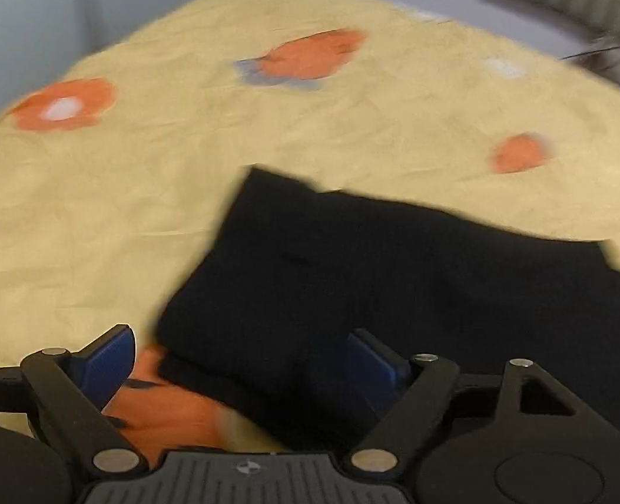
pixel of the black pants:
(400, 283)
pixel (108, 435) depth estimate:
65 mm
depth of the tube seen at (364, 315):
not visible
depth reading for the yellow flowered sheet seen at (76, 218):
271 mm
